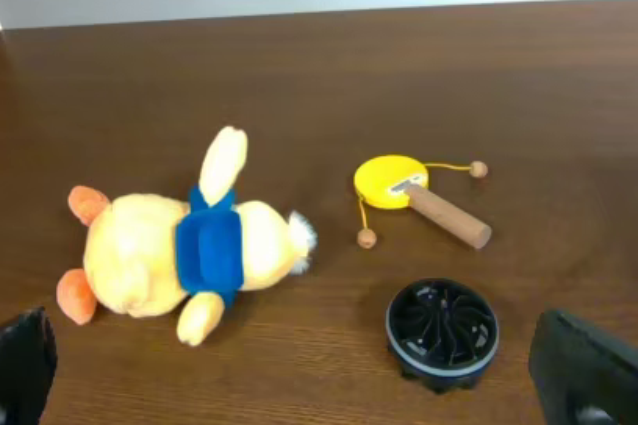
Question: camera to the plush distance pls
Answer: 26.1 cm

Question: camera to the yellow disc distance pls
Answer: 34.7 cm

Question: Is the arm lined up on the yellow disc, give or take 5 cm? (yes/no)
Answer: no

